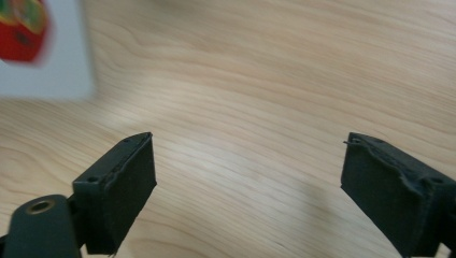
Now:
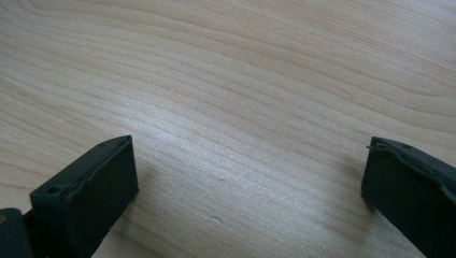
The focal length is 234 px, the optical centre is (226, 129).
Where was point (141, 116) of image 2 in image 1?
[211, 158]
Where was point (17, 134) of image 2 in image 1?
hidden
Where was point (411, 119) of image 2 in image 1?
[446, 158]
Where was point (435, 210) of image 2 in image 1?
on the gripper
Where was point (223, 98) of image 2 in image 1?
[277, 141]
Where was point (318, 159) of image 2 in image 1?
hidden
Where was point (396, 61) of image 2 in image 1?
[428, 104]
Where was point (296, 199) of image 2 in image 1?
[346, 230]
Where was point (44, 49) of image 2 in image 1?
[128, 102]
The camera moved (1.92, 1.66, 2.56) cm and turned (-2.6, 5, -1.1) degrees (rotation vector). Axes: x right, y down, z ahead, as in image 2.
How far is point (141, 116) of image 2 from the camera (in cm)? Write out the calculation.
In image 1: (211, 158)
Lens distortion: small
Corrected for the turn = (211, 158) rotated by (2.6, -5, 1.1) degrees = (190, 147)
Shift in x = 190 - 141 = 49 px
Pixels from centre = 190 - 226 = -36 px
Depth = (focal length * move right - pixels from centre * move ahead) / shift = (234 * 1.92 - (-36) * 2.56) / 49 = (449.28 - (-92.16)) / 49 = 541.44 / 49 = 11.0 cm
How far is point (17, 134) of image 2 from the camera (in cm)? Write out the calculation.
In image 1: hidden, so can't triangulate
Estimated depth ~ 10.7 cm
